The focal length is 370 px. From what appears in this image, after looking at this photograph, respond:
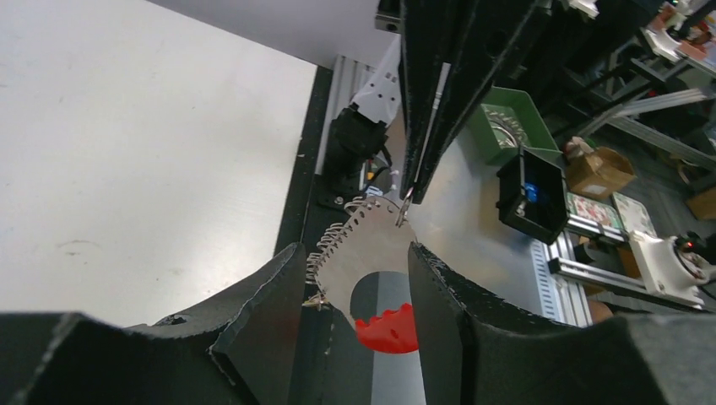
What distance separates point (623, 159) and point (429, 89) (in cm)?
287.8

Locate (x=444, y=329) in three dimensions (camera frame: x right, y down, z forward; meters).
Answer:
(0.020, 0.029, 0.087)

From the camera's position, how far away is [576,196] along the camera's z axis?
2.465m

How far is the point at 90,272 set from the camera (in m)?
0.431

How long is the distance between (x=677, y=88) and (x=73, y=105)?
3.552 m

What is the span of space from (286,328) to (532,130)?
0.952 metres

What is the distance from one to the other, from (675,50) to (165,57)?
2290 millimetres

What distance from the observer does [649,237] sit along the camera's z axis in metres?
0.858

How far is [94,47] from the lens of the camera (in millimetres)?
590

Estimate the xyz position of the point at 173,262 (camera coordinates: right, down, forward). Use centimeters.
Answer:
(-24.5, 7.3, 47.1)

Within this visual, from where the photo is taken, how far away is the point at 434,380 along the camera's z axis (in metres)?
0.099

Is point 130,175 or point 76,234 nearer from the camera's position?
point 76,234

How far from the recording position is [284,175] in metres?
0.604

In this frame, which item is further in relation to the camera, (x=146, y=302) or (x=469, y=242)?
(x=469, y=242)

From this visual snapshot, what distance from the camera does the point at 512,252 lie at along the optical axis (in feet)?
2.365

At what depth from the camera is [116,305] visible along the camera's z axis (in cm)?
42.4

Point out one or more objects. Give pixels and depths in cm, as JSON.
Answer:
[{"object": "table", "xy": [127, 126], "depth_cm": 54.3}]

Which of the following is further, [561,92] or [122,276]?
[561,92]
